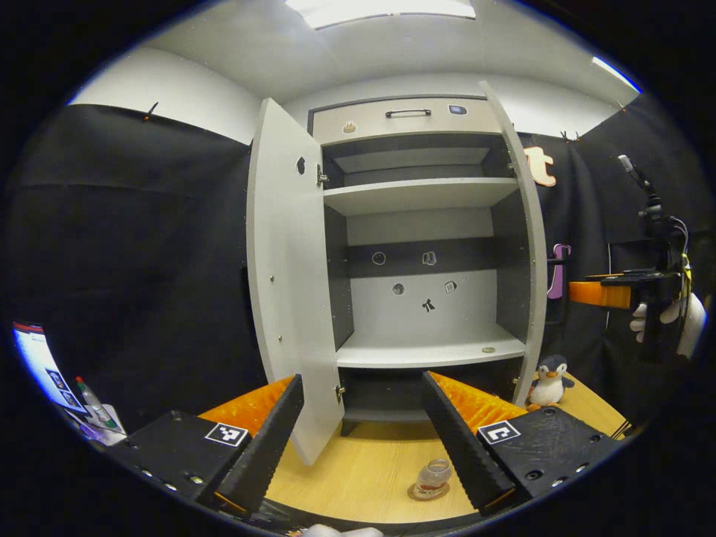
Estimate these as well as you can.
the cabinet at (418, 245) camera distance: 29 in
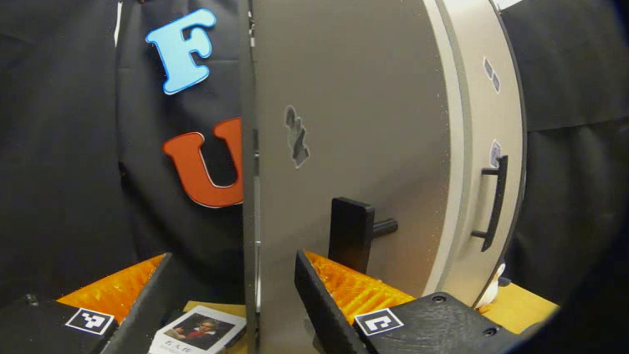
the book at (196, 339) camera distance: 21 in
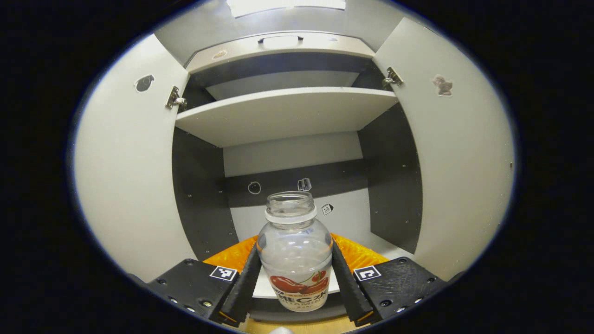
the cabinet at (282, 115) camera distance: 12 in
